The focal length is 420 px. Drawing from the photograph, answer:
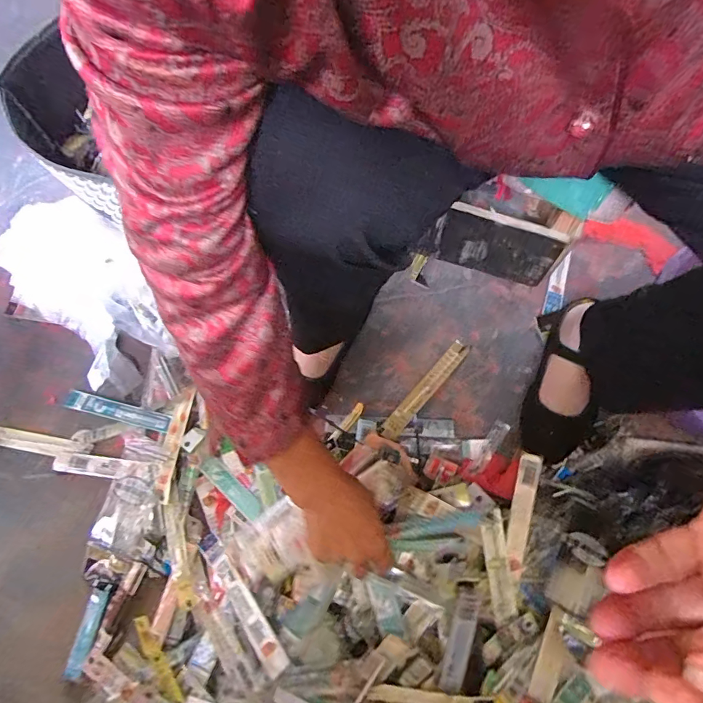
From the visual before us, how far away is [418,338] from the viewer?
63.4 centimetres

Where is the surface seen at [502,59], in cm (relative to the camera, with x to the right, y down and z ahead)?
(6.0, -11.6, 16.7)

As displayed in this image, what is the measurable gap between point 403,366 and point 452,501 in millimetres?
209

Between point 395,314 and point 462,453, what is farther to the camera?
point 395,314

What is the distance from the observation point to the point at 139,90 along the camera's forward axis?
0.166 metres

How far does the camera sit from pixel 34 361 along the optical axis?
0.636 m

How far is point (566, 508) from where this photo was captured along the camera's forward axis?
1.730 ft

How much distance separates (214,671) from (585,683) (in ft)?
1.325

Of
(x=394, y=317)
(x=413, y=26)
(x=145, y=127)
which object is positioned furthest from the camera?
(x=394, y=317)

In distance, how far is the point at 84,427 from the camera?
0.594 m

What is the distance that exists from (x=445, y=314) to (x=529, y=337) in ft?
0.409

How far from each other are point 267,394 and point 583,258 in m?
0.575

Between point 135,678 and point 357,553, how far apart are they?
12.07 inches

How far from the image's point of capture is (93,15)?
148 millimetres

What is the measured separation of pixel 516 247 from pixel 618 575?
1.455 feet

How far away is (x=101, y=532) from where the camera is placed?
1.796 ft

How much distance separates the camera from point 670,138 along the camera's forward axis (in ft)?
0.666

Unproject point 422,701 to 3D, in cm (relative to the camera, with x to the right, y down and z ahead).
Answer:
(7.2, 35.2, 42.4)

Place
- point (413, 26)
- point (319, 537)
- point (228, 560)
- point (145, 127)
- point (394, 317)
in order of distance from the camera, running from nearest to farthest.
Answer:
point (413, 26), point (145, 127), point (319, 537), point (228, 560), point (394, 317)

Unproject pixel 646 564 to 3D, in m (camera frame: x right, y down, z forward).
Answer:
(0.120, 0.086, 0.171)

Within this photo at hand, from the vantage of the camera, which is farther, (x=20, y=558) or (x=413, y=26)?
(x=20, y=558)

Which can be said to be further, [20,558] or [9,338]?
[9,338]

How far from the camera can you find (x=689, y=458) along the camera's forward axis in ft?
1.693
